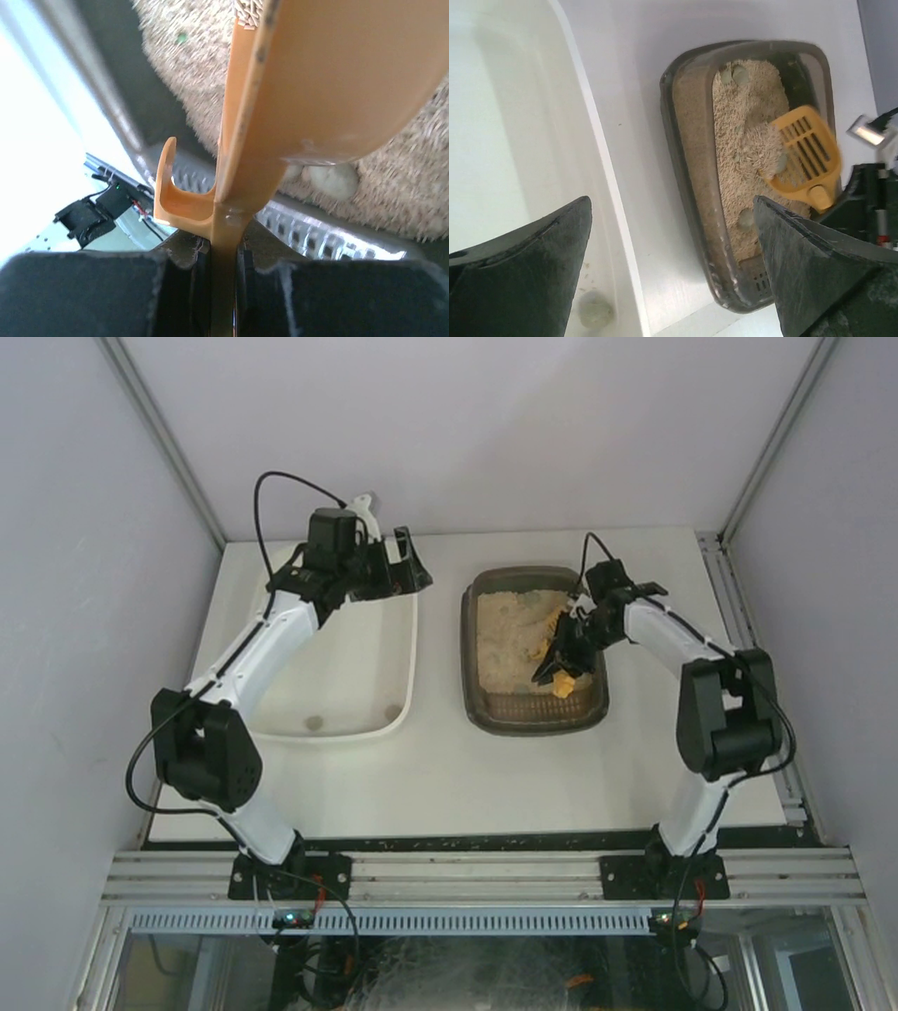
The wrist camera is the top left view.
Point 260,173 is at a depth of 8.4 cm.
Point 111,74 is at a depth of 19.7 cm.
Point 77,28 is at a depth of 16.8 cm.
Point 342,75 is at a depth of 6.5 cm.
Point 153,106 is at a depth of 23.2 cm.
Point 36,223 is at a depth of 79.3 cm.
